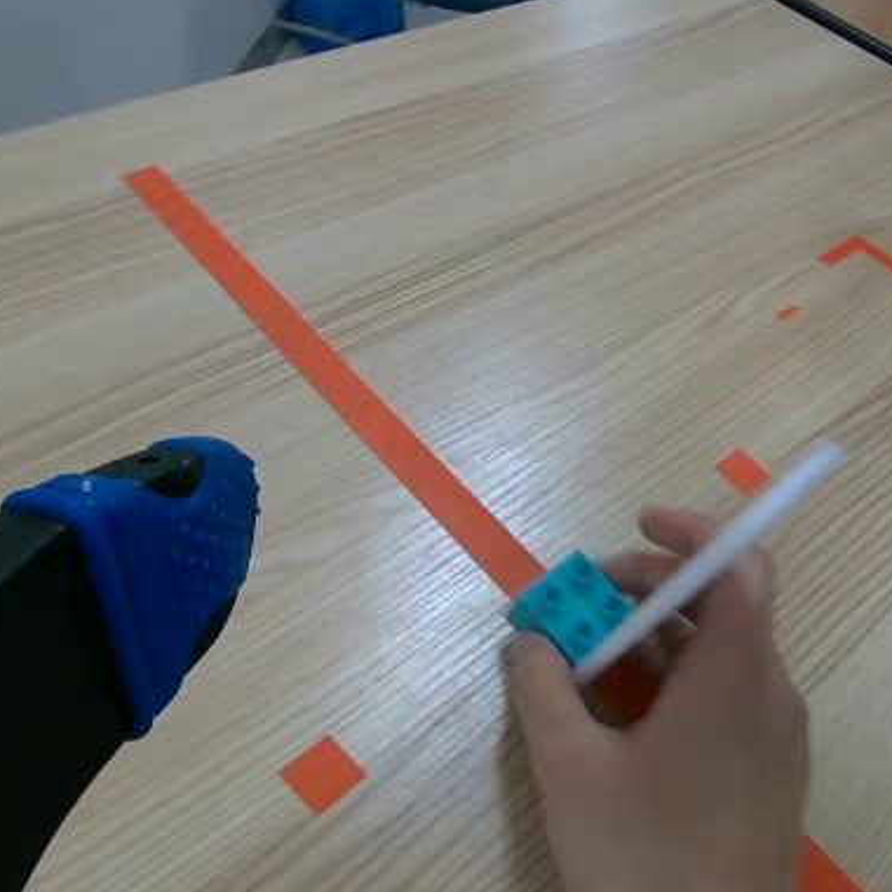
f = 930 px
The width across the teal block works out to 3.0 centimeters.
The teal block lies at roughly 32.1 centimeters from the camera.
